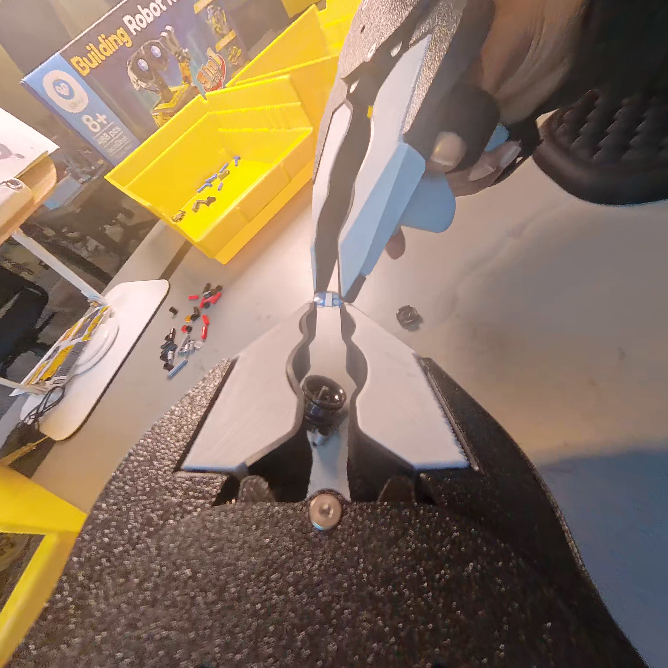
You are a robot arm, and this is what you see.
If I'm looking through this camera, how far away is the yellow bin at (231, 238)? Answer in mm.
334
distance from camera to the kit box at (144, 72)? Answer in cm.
43.9
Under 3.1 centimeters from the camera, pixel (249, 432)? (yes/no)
No
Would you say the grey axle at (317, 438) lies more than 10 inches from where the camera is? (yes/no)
No
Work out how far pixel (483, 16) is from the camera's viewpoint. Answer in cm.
9.5
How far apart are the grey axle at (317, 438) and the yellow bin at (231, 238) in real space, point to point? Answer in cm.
26.3
